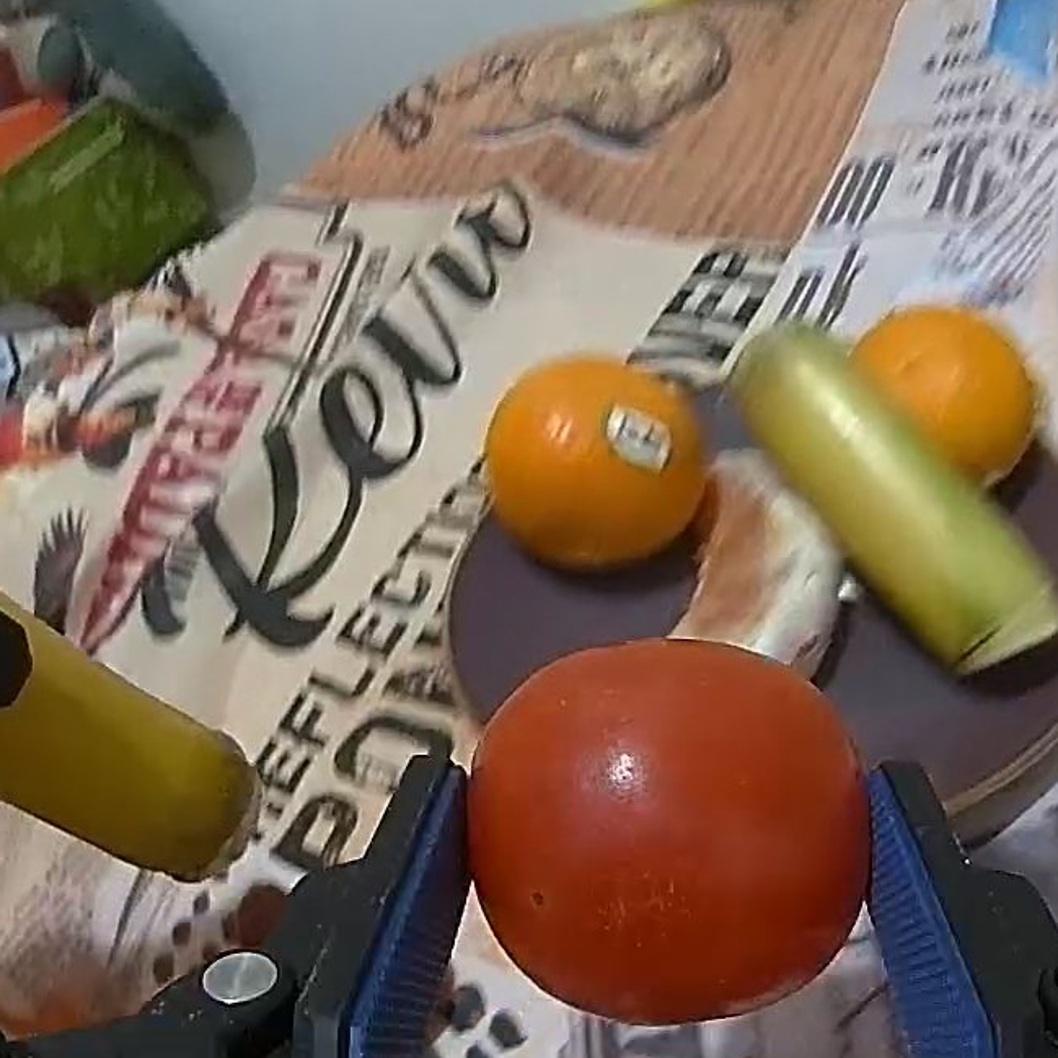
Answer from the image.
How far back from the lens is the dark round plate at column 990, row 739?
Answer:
23.3 centimetres, roughly.
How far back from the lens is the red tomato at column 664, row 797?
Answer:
9.9 centimetres, roughly.
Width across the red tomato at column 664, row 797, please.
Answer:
I'd put it at 4.4 centimetres.
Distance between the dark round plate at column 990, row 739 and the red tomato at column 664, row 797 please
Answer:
It comes to 15.7 centimetres.
